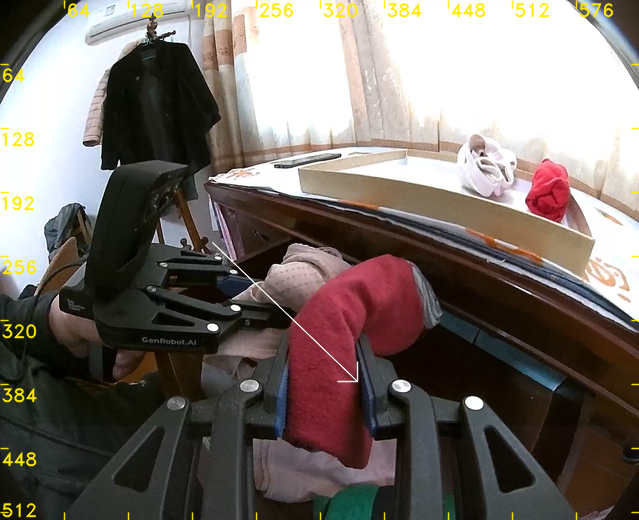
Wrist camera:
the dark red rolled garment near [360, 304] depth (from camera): 0.117 m
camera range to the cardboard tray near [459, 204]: 0.142 m
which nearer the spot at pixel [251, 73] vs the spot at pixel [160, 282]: the spot at pixel [160, 282]
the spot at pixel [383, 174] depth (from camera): 0.329 m
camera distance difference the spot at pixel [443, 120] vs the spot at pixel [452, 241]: 0.365 m
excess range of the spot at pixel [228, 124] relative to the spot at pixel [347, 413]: 1.140 m
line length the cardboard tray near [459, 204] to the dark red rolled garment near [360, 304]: 0.099 m
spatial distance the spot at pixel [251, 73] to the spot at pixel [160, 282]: 1.302 m
